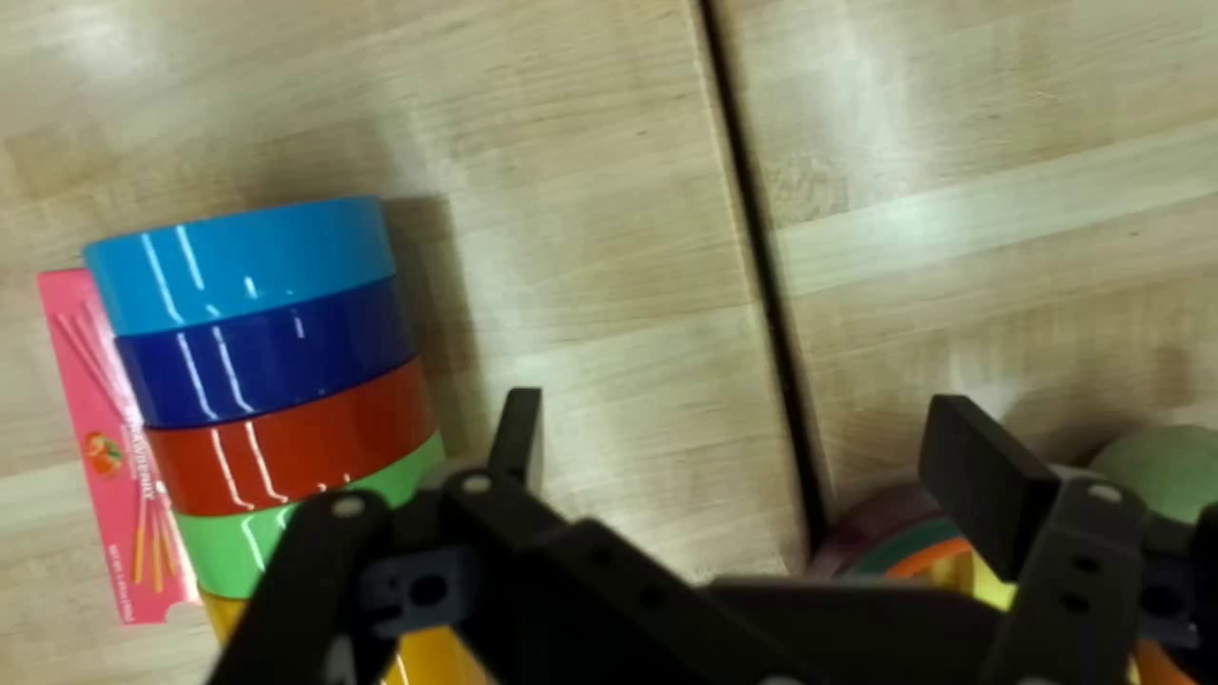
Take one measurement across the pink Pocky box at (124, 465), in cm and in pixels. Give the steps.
Real size ≈ 14.4 cm
Opposite edges: (75, 270), (163, 620)
Apparent size = √((163 - 75)² + (620 - 270)²) = 361 px
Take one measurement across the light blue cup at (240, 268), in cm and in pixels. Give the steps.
Real size ≈ 2.6 cm
Opposite edges: (230, 215), (250, 312)
Apparent size = √((250 - 230)² + (312 - 215)²) = 99 px
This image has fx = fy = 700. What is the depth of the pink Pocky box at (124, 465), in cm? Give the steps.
Distance = focal length · real size / apparent size = 700 · 14.4 / 361 = 27.9 cm
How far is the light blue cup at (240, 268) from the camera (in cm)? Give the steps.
Distance = focal length · real size / apparent size = 700 · 2.6 / 99 = 18.4 cm
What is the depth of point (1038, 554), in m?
0.092
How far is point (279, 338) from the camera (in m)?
0.194
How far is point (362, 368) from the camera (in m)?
0.211
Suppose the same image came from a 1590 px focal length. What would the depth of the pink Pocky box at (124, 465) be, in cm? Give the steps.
Distance = focal length · real size / apparent size = 1590 · 14.4 / 361 = 63.4 cm
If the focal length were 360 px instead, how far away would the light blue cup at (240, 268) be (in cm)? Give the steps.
Distance = focal length · real size / apparent size = 360 · 2.6 / 99 = 9.5 cm
